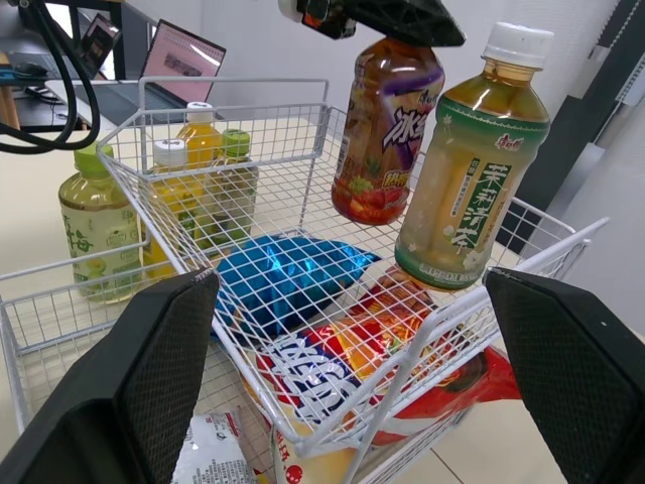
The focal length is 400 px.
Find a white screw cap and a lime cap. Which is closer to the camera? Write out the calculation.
White screw cap: pixel (514, 44), depth ≈ 18.4 cm
Lime cap: pixel (236, 140), depth ≈ 38.8 cm
Compare the depths: 18.4 < 38.8
Closer: white screw cap
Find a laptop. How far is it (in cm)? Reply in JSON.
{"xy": [177, 52], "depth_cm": 114.7}
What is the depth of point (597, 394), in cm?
6.4
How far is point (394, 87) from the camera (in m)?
0.23
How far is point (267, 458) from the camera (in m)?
0.28
